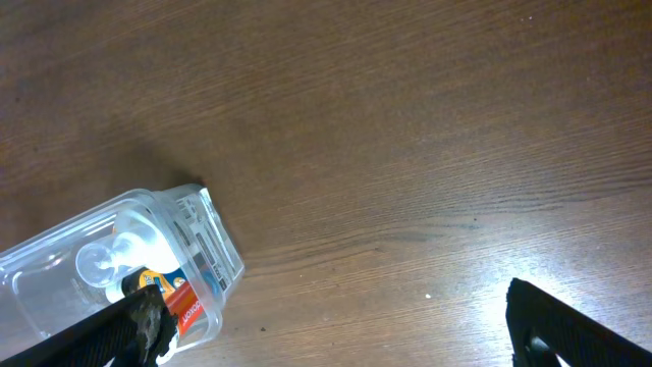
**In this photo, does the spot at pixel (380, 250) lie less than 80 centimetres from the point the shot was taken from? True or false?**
True.

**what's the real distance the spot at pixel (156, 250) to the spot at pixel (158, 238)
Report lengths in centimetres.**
My estimate is 0.9 centimetres.

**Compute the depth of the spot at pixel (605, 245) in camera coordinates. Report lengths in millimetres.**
Depth: 305 millimetres.

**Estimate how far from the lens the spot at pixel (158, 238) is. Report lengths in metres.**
I'd estimate 0.245 metres.

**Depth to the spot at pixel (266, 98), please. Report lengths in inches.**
It's 12.4 inches away.

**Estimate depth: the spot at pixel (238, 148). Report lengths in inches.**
Close to 12.9 inches.

